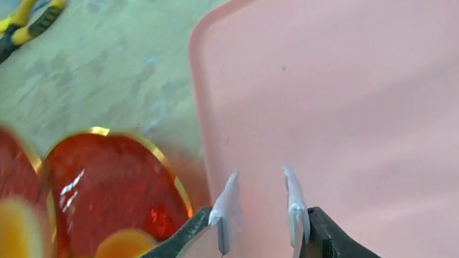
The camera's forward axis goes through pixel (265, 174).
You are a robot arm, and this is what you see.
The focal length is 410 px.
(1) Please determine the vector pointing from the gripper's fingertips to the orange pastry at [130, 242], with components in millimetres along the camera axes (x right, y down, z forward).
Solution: -116, 44, 203
